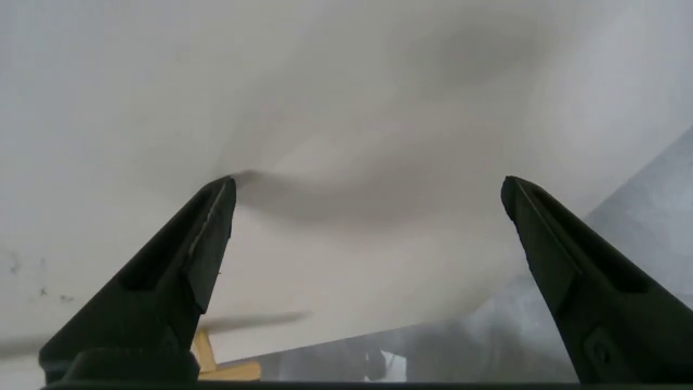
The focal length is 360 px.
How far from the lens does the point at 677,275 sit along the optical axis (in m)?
0.474
